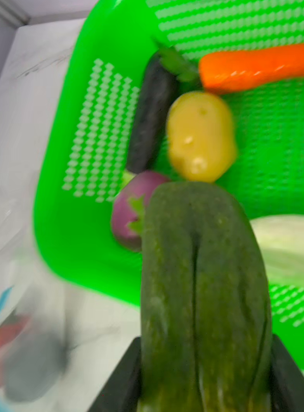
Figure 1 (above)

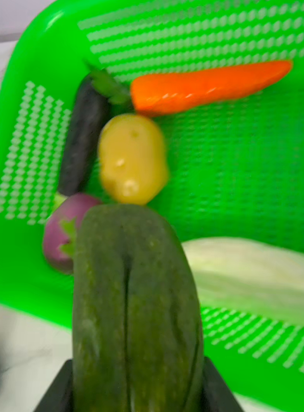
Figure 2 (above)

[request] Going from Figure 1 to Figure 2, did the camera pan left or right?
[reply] right
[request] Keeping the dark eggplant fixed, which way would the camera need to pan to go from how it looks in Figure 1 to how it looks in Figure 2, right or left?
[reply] right
